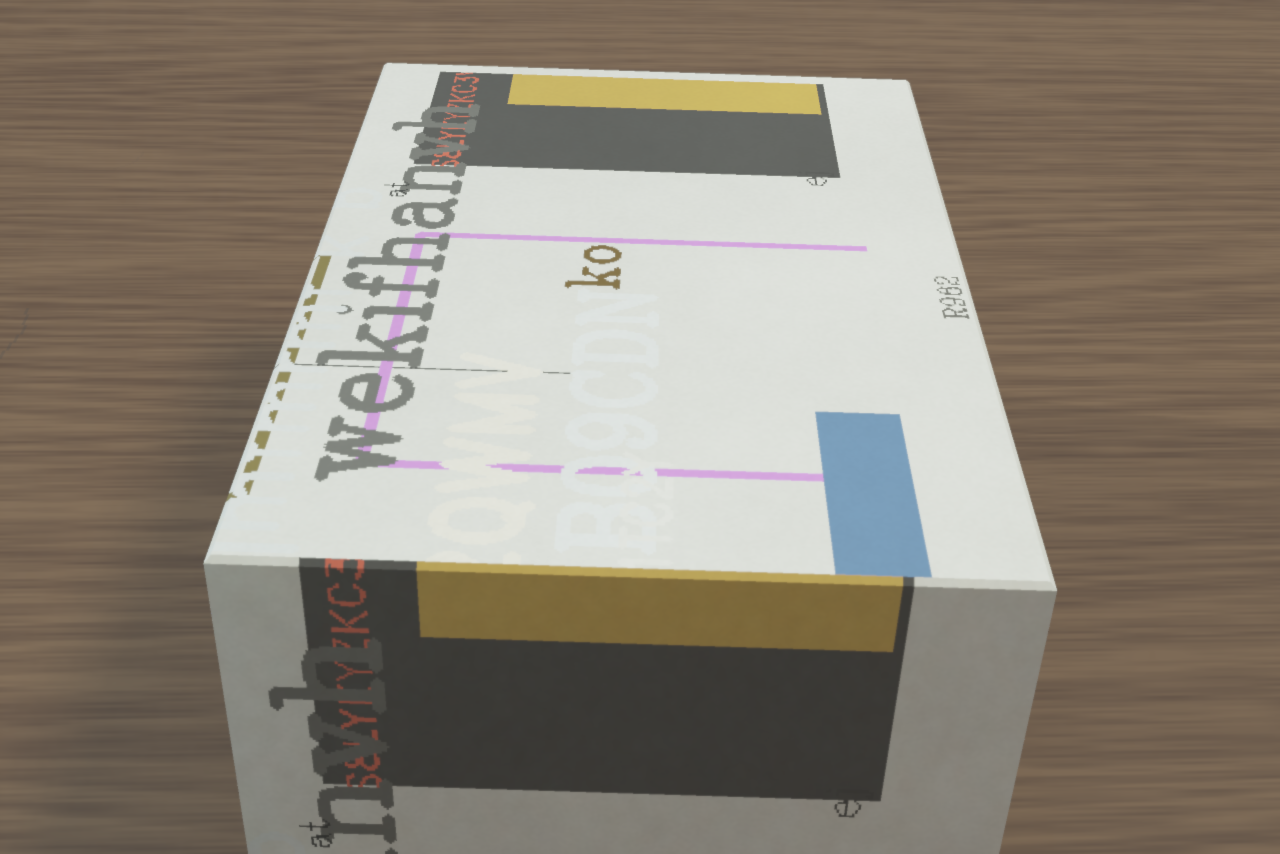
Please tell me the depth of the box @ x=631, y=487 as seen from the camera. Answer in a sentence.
The distance between the camera and the box @ x=631, y=487 comes out to 21.5 cm.
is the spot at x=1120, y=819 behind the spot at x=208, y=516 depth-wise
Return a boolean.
false
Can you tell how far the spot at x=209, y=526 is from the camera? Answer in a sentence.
The distance from the camera to the spot at x=209, y=526 is 31.8 cm.
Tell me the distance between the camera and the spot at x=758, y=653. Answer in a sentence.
From the lens, the spot at x=758, y=653 is about 20.8 cm away.
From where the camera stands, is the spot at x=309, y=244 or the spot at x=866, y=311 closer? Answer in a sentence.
In the comparison between the spot at x=309, y=244 and the spot at x=866, y=311, the closer to the camera is the spot at x=866, y=311.
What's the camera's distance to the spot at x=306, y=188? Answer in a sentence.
The image puts the spot at x=306, y=188 at a depth of 43.5 cm.
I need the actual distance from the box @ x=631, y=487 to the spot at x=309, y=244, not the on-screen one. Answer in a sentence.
A straight line from the box @ x=631, y=487 to the spot at x=309, y=244 would be 21.7 cm long.
